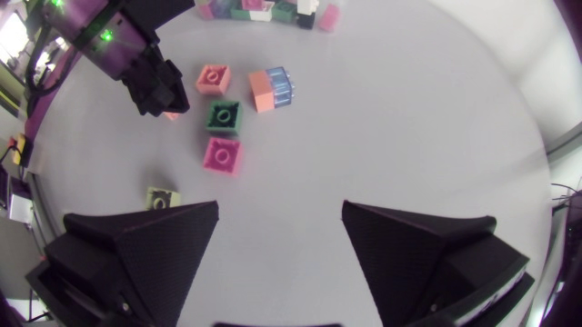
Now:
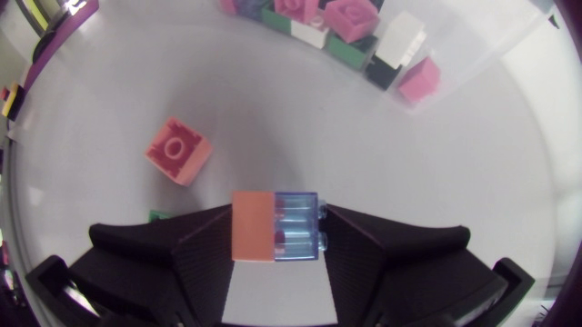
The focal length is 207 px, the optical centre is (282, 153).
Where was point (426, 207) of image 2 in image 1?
[358, 73]
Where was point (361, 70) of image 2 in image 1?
[293, 23]
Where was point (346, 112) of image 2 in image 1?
[293, 44]
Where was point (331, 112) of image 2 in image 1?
[284, 46]
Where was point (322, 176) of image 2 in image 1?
[290, 72]
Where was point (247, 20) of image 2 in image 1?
[221, 20]
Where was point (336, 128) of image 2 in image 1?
[290, 52]
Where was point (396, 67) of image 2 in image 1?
[310, 14]
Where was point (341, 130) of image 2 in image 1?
[292, 52]
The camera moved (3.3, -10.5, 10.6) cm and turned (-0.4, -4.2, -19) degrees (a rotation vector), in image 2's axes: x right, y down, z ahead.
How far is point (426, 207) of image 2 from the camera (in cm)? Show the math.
In image 1: (358, 73)
Lens distortion: too large to triangulate
Depth ≈ 12.5 cm
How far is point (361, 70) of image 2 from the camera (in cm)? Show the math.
In image 1: (293, 23)
Lens distortion: too large to triangulate
Depth ≈ 15.8 cm
